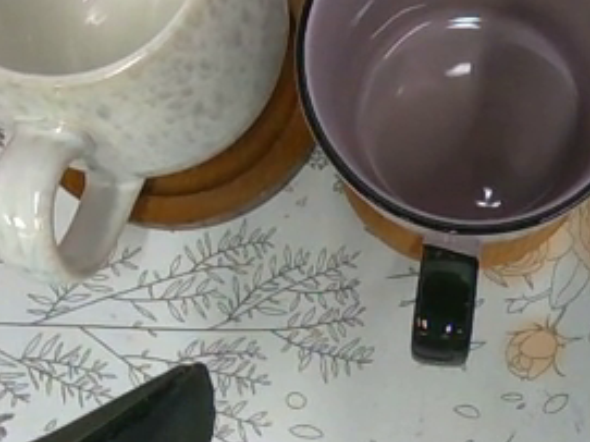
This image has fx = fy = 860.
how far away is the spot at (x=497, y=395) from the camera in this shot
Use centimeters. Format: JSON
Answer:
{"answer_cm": 28}
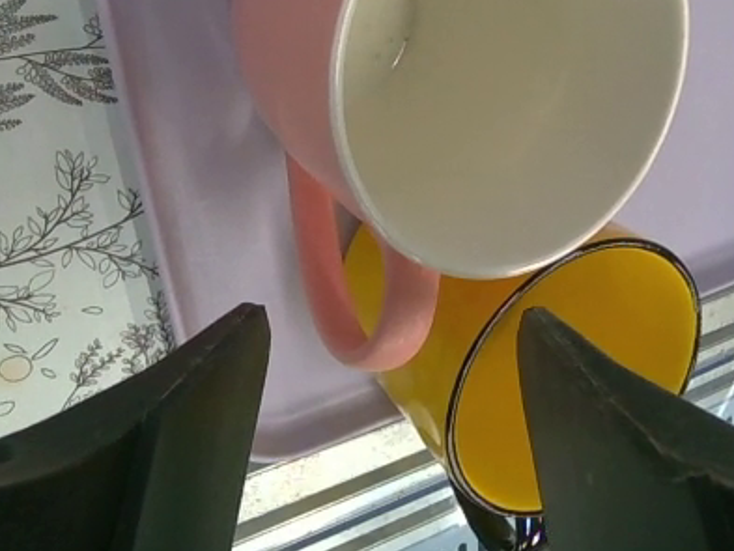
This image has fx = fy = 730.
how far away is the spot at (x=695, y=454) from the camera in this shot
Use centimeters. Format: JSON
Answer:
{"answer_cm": 8}
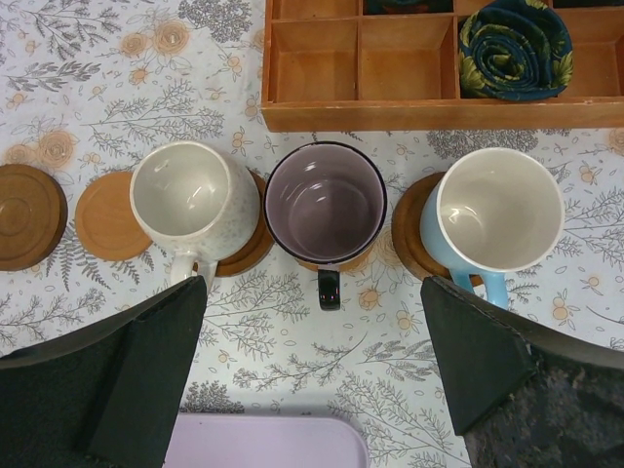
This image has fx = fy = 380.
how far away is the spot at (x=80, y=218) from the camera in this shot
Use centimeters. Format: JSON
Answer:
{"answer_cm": 38}
